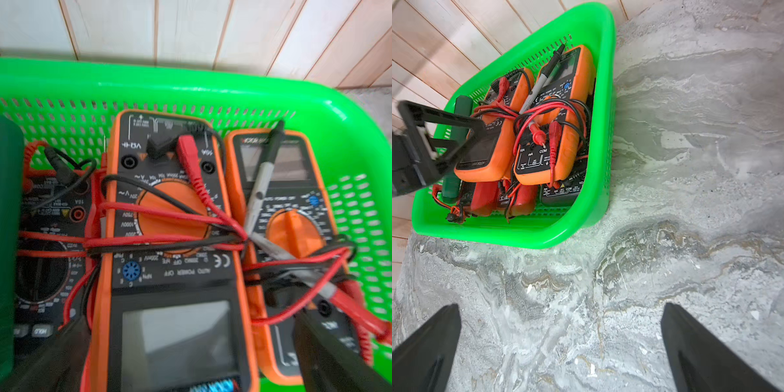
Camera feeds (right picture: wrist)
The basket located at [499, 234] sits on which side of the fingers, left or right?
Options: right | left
left
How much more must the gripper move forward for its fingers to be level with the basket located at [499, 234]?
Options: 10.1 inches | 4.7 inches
4.7 inches
